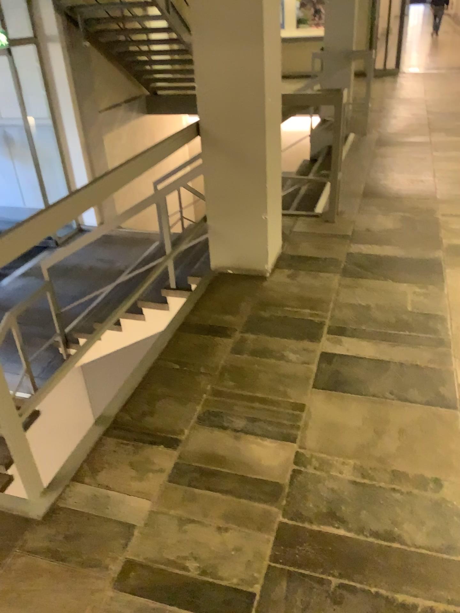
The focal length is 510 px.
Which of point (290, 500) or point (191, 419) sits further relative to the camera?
point (191, 419)

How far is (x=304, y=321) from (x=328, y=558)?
1.32m

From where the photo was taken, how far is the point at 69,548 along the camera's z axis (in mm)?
1594

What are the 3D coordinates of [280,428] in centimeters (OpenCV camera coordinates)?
(20, 50, 199)

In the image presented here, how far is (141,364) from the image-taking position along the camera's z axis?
2.38 meters

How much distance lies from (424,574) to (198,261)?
349 centimetres

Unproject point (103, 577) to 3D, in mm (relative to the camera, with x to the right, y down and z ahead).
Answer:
(-372, 819, 1502)

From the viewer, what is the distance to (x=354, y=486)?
1725mm

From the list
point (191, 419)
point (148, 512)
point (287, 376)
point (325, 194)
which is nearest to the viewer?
point (148, 512)

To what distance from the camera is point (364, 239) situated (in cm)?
353

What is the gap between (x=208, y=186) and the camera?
9.65 feet

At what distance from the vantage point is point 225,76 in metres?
2.59

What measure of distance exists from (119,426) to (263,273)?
55.7 inches

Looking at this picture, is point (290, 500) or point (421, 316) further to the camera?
point (421, 316)

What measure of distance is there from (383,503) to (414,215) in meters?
2.70

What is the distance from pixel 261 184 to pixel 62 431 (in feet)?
5.44

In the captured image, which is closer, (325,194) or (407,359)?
(407,359)

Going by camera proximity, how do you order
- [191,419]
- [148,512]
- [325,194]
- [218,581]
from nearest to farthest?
[218,581]
[148,512]
[191,419]
[325,194]

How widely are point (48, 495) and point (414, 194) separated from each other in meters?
3.67

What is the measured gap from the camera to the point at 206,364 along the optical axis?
237cm

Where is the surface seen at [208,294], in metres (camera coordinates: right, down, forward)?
(-0.12, -0.03, 2.95)

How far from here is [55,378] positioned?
1.87 m

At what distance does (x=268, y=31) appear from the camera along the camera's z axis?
2.51 meters
